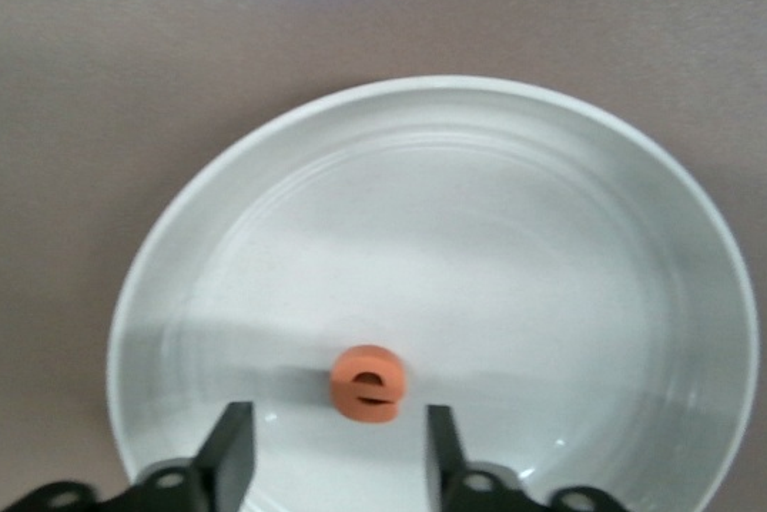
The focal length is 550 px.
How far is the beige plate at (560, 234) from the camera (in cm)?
16.1
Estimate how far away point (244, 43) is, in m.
0.161
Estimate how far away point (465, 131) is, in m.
0.160
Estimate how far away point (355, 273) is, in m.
0.178
